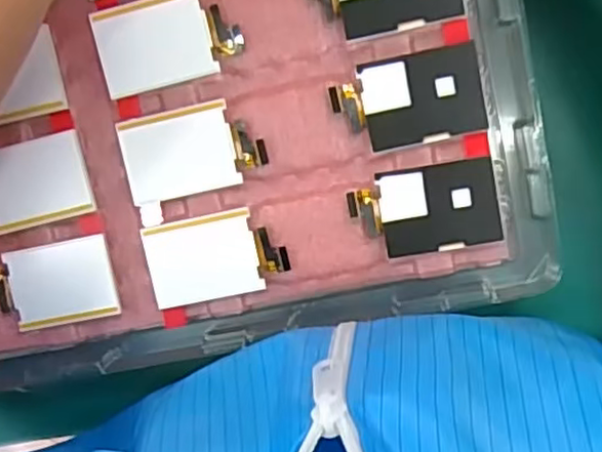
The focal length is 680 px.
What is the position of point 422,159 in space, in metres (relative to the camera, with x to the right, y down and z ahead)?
(0.049, -0.027, 0.275)

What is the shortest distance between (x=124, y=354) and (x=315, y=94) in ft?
0.460

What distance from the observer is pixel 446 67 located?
264mm

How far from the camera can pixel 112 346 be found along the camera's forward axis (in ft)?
0.990

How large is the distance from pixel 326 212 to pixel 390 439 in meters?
0.110

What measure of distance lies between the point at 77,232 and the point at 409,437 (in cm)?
16.7

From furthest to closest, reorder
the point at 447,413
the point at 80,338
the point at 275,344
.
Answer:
the point at 80,338 → the point at 275,344 → the point at 447,413

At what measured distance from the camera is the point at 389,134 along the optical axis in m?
0.270

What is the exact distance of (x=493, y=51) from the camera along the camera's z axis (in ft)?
0.914

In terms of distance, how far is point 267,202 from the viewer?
0.282m

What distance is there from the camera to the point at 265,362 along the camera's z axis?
0.258m

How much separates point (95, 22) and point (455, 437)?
0.207m

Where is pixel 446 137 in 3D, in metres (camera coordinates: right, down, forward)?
(0.057, -0.035, 0.269)

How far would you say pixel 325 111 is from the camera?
0.898ft

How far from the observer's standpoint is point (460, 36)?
0.875 feet

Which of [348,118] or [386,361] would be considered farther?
[348,118]

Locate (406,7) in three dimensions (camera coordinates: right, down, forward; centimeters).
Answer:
(4.0, -8.3, 26.2)

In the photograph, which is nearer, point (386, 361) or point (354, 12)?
point (386, 361)

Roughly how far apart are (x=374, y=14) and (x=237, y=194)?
0.294 ft

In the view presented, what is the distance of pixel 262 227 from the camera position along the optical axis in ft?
0.921

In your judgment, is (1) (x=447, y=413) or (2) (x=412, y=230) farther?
(2) (x=412, y=230)

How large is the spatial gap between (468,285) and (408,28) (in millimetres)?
110

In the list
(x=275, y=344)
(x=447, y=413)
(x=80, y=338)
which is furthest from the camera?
(x=80, y=338)
